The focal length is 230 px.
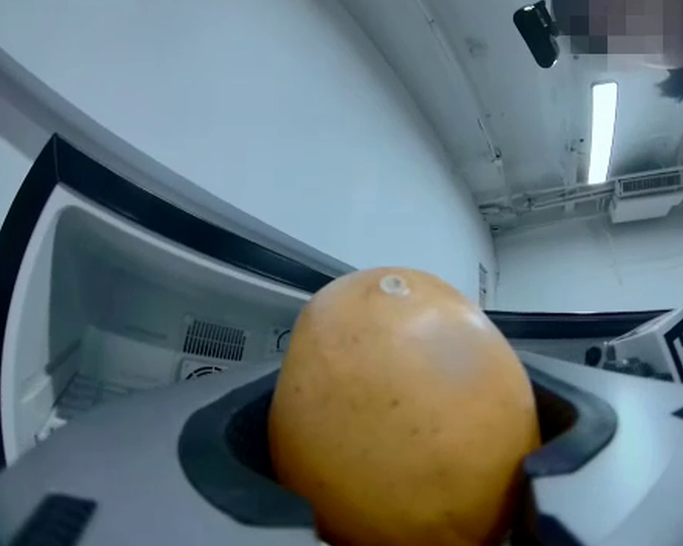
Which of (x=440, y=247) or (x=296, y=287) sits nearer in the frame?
(x=296, y=287)

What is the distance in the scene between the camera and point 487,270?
97.33 inches

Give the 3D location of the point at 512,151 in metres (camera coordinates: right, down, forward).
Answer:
(1.772, -1.276, 1.810)

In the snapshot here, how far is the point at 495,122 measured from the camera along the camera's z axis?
1610 mm

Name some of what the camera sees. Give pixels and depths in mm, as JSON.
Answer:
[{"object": "fruit", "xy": [404, 437], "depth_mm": 58}]

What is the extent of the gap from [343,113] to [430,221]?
989mm

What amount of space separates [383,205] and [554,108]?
196.6 cm

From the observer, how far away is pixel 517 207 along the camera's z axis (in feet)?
7.334

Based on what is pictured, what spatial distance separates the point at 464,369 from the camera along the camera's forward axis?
6.1cm

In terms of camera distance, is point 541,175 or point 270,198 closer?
point 270,198

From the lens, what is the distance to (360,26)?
3.821ft

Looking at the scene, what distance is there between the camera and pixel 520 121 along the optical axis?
1477 mm

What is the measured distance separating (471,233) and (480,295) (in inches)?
27.17

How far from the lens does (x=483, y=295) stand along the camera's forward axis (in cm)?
226.7

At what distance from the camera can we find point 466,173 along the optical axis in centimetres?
216.6

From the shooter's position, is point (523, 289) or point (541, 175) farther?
point (523, 289)

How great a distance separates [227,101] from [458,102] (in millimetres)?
1803

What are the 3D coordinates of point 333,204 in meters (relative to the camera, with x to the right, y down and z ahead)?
(-0.041, -0.307, 1.034)
